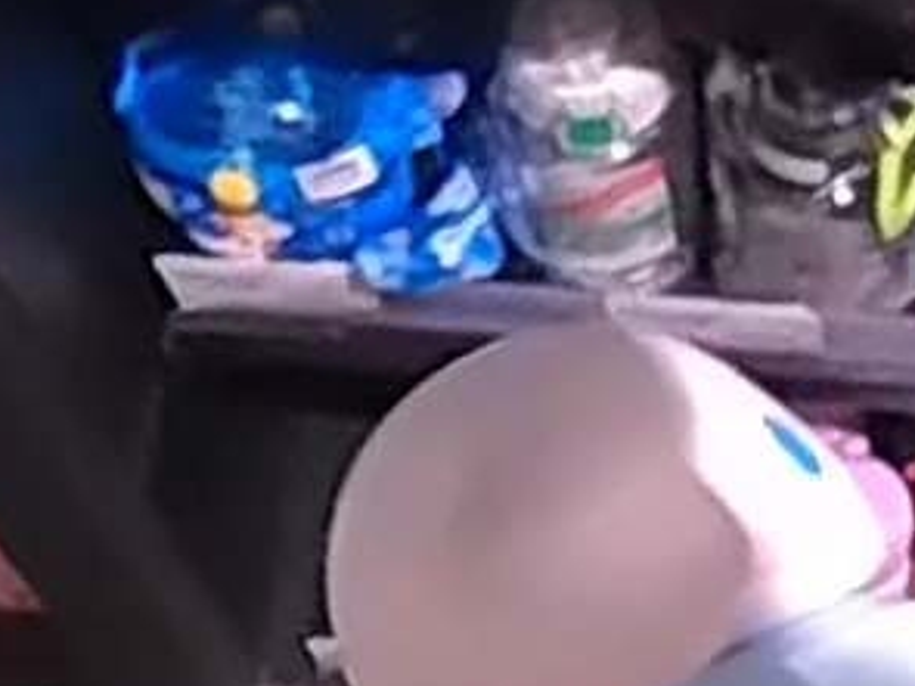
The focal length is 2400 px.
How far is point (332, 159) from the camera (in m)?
1.002
